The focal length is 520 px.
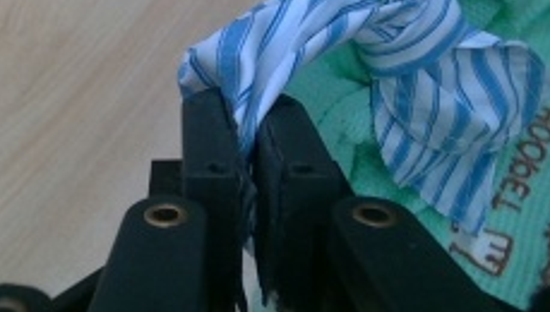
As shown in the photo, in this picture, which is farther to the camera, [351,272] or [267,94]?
[267,94]

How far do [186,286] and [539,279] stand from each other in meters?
0.169

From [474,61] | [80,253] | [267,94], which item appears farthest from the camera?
[80,253]

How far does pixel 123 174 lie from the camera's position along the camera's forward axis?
209 mm

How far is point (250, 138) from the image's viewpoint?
94mm

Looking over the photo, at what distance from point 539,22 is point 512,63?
121mm

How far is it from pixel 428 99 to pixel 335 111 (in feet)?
0.074

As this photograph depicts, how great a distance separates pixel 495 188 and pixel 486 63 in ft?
0.319

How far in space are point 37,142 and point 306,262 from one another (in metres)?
0.171

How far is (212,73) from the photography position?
0.097 m

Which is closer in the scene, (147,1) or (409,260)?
(409,260)

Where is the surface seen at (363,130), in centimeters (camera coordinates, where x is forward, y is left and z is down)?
(14.2, -2.2, -0.7)

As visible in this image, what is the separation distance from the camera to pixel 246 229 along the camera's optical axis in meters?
0.092

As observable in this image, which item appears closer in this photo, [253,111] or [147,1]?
[253,111]

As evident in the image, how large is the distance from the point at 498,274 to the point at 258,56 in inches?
5.57

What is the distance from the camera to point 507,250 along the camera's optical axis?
0.654 ft

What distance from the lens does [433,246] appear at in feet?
0.225

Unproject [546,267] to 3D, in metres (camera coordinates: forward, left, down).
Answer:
(0.198, -0.089, 0.037)

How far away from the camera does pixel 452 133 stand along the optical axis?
5.29 inches

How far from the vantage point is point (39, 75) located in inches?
8.78

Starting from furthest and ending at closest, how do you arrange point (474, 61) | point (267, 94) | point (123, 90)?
point (123, 90)
point (474, 61)
point (267, 94)

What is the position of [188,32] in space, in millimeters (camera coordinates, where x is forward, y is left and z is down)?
(229, 39, -56)

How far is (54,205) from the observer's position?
205 millimetres
